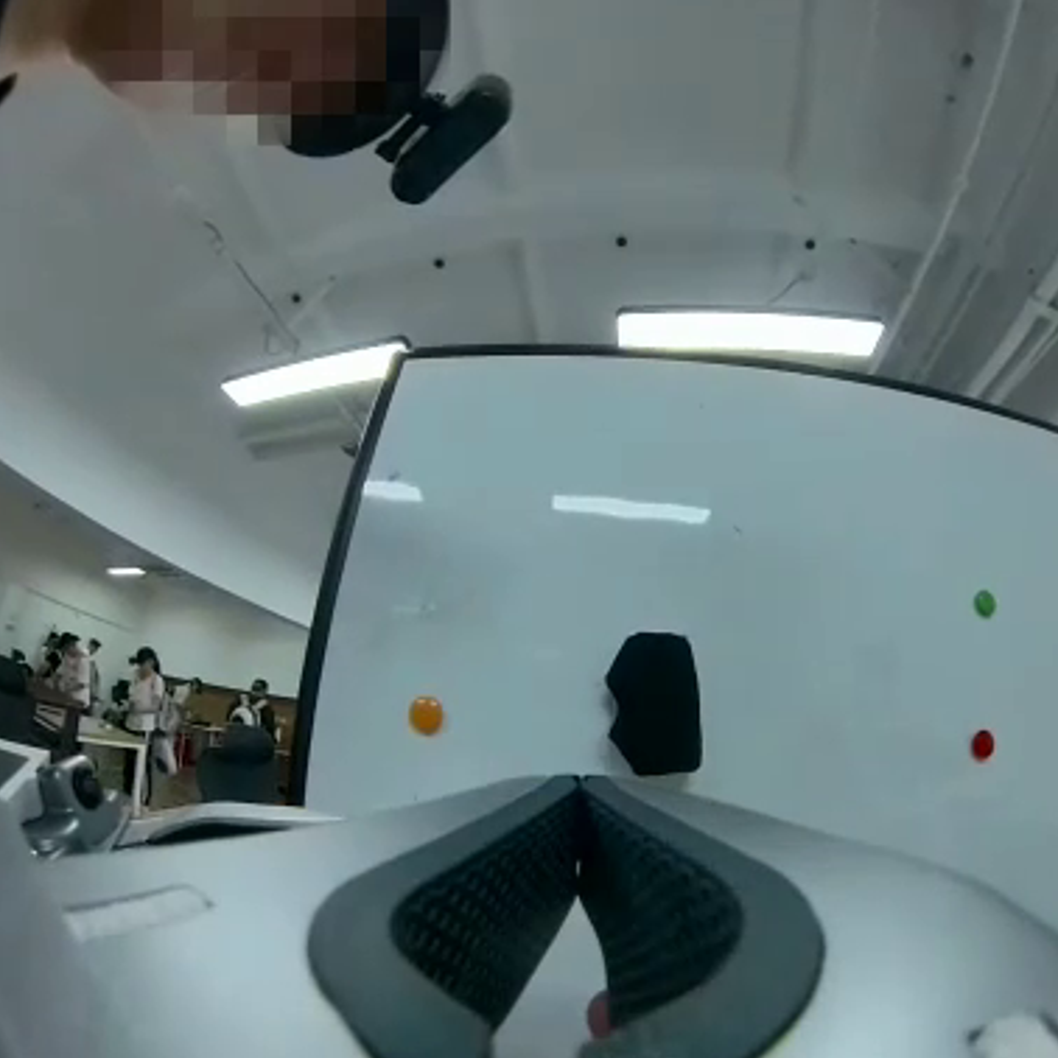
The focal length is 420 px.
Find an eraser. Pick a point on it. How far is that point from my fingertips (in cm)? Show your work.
Where the fingertips would meet: at (554, 766), depth ≈ 10.7 cm
Eraser: at (650, 703), depth ≈ 31.8 cm
Ahead = object depth - fingertip depth = 31.8 - 10.7 = 21.1 cm
Right of the fingertips ≈ 6.2 cm
Down from the fingertips ≈ 5.3 cm
Total distance = √(ahead² + right² + down²) = √(21.1² + 6.2² + 5.3²) = 22.6 cm
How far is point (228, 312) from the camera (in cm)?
219.3
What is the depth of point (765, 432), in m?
0.472
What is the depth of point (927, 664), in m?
0.362
